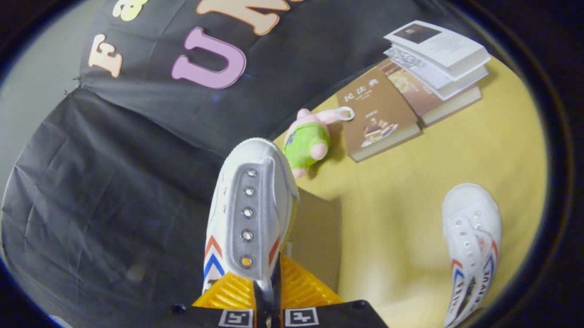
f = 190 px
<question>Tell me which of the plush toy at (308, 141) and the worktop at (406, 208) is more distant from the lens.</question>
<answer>plush toy</answer>
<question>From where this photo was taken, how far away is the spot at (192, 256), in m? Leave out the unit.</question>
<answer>0.664</answer>
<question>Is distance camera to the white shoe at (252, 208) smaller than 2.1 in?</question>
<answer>nope</answer>
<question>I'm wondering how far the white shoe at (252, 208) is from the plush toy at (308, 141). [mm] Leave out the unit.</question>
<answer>365</answer>
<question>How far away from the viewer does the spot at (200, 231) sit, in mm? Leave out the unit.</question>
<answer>755</answer>
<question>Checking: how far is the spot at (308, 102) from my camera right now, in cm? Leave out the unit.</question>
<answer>84.9</answer>
